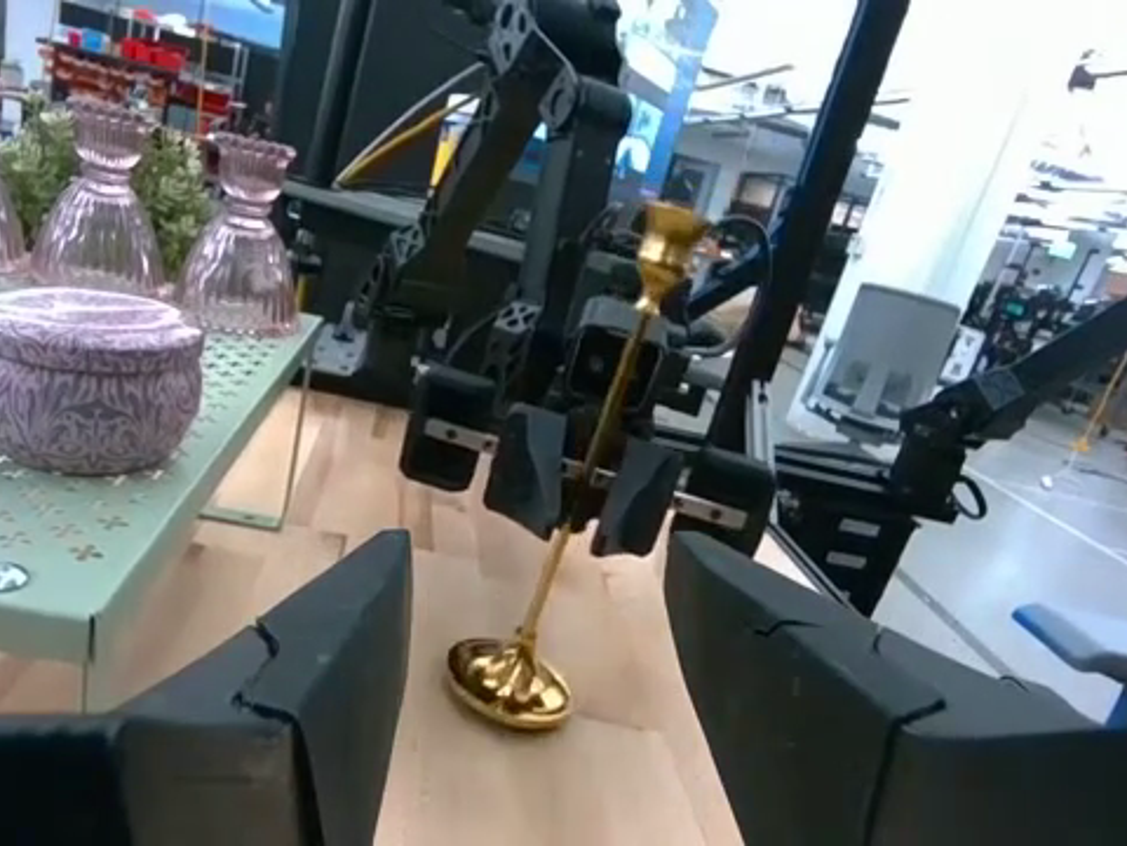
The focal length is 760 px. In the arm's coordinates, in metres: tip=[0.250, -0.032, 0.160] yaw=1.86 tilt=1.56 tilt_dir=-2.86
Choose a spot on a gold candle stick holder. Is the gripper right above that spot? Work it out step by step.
Gold candle stick holder: pixel (517, 685)
Where the gripper would land: (465, 812)
Gap right in the image ~ 0.061 m
Gap up in the image ~ 0.225 m
Image right, in the arm's axes = (cos(yaw), sin(yaw)) = (cos(1.86), sin(1.86)) = (-0.285, 0.958)
Image up, in the arm's axes = (-sin(yaw), cos(yaw)) = (-0.958, -0.285)
Move = gap right * image right + gap up * image up = 0.061 * (-0.285, 0.958) + 0.225 * (-0.958, -0.285) = (-0.233, -0.006) m
Goal = tip + move = (0.250, -0.032) + (-0.233, -0.006) = (0.017, -0.038) m
Length of the move = sqrt((-0.233)**2 + (-0.006)**2) = 0.233 m
Lined up (within 0.02 m)? 0.233 >= 0.02, so no
